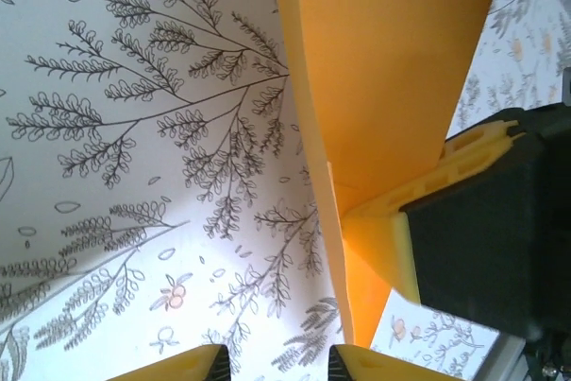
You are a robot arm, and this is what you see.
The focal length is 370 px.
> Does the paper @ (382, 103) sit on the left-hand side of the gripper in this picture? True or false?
false
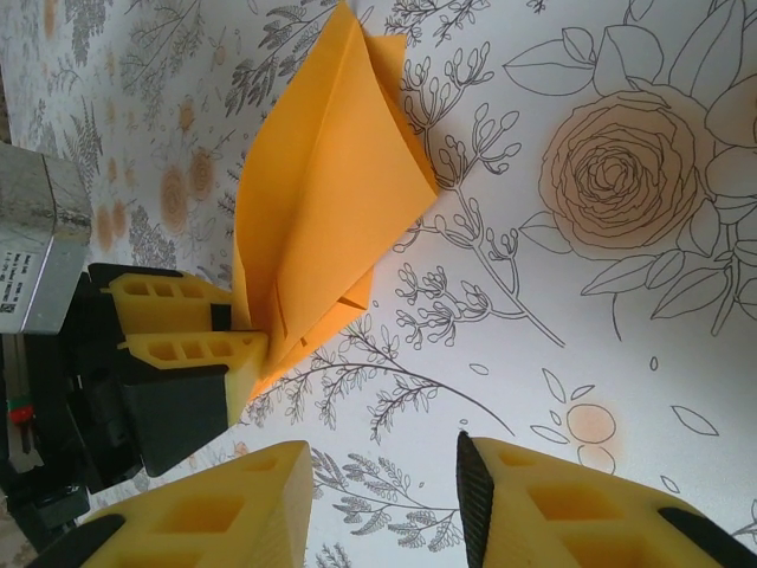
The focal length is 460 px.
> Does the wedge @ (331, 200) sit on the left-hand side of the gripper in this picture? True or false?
true
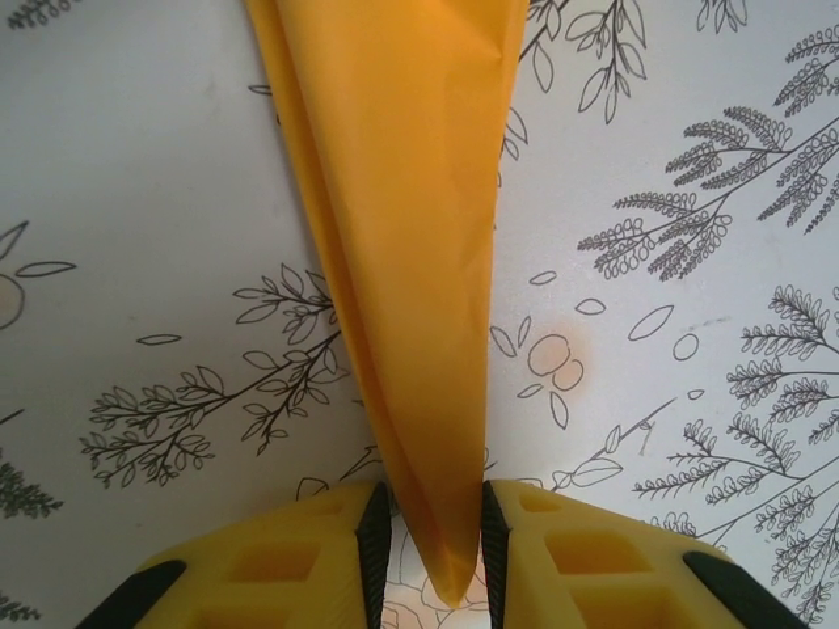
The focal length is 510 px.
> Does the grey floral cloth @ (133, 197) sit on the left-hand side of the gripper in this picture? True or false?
true
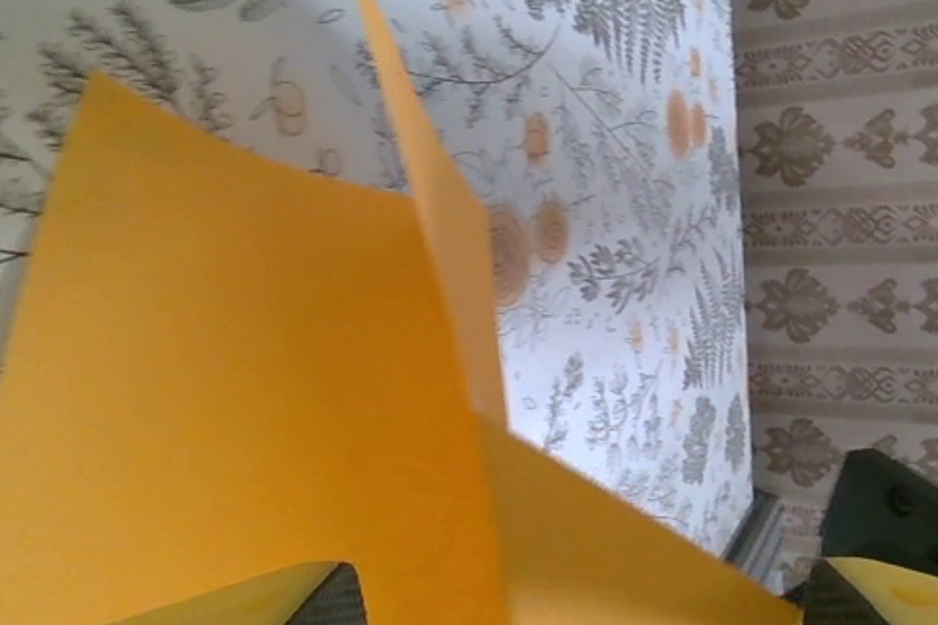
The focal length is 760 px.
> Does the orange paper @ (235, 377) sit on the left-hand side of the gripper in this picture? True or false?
true
